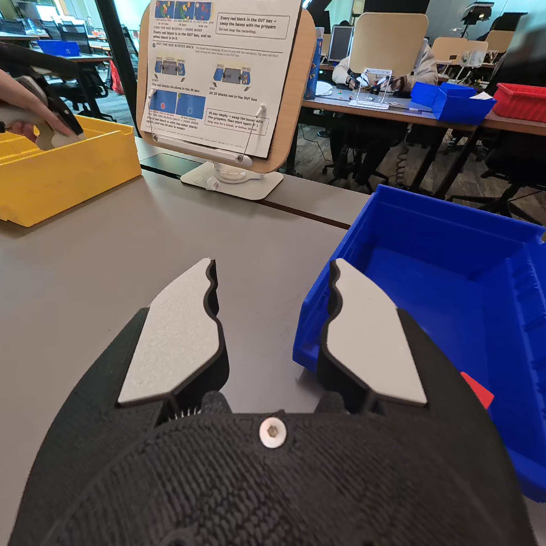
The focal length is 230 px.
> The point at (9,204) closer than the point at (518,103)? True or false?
true
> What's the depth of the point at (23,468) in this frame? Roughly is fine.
approx. 7 inches
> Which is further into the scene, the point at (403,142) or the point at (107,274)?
the point at (403,142)
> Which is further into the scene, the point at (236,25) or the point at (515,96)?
the point at (515,96)
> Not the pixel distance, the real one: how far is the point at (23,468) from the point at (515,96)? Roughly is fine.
approx. 76 inches
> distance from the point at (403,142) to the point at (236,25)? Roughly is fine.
approx. 52 inches
